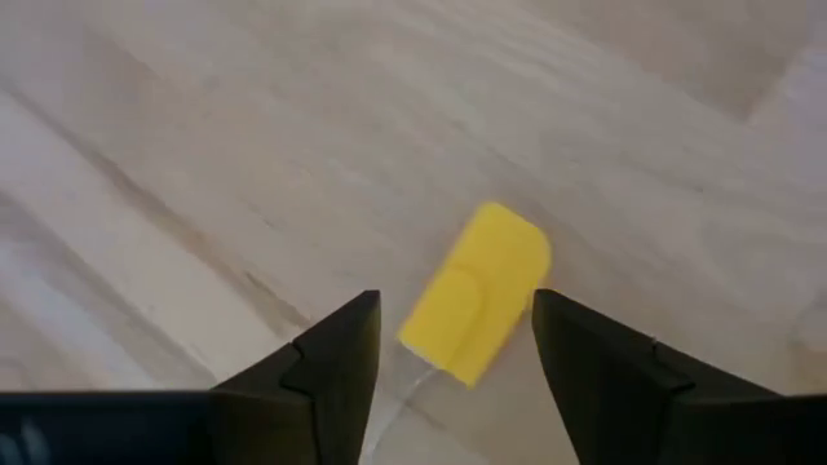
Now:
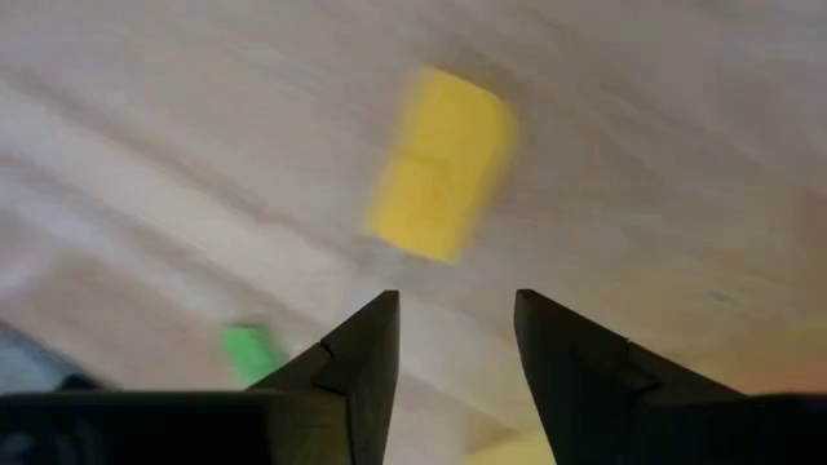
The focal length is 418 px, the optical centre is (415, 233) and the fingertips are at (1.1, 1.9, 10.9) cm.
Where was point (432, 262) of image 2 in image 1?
[457, 382]
